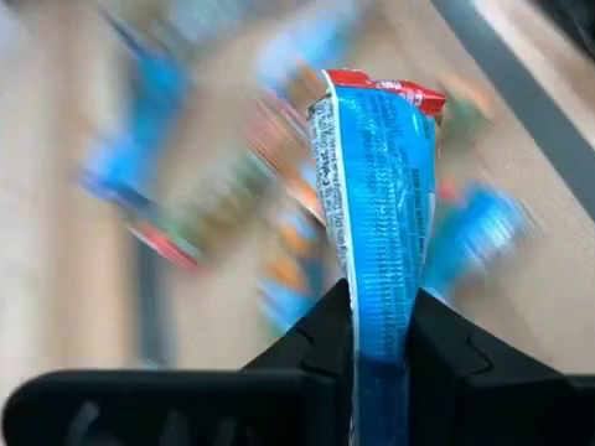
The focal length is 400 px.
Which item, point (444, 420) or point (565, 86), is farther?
point (565, 86)

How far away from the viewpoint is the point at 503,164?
0.816ft

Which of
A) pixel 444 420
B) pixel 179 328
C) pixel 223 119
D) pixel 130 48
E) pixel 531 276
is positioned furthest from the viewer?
pixel 130 48

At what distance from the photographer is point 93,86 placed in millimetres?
428

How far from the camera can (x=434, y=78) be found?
0.301 m

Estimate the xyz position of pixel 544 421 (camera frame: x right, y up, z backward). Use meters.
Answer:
(0.024, -0.020, -0.037)

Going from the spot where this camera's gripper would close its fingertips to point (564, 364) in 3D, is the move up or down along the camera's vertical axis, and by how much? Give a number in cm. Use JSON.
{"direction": "down", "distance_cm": 5.1}

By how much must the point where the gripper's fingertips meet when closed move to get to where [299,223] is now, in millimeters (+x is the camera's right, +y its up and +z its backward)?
(-20, 20, -166)

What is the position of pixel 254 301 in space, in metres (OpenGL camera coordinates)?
(-0.026, -0.049, -0.255)

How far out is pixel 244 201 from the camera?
0.296 metres

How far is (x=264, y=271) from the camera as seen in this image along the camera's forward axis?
263mm

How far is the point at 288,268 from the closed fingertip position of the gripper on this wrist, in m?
0.154

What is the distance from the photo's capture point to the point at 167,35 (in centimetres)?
43.3

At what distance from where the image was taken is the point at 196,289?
0.893ft

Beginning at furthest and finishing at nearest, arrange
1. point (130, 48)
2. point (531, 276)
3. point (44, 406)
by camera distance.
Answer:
point (130, 48)
point (531, 276)
point (44, 406)

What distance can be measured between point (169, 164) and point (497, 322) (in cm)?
26.8

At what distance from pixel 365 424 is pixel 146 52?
0.442 metres

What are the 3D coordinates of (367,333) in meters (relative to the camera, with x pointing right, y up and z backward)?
(0.014, -0.022, -0.079)

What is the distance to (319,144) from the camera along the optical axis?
9.6 cm

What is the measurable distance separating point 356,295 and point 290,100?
0.277 metres

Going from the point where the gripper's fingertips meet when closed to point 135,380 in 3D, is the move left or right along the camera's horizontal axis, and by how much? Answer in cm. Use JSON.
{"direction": "left", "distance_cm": 3.6}

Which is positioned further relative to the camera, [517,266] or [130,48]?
[130,48]

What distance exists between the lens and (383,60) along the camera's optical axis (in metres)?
0.325

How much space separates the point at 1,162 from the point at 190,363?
0.300 m

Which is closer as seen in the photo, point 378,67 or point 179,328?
point 179,328

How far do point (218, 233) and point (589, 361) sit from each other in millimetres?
234

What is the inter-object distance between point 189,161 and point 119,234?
0.251 feet
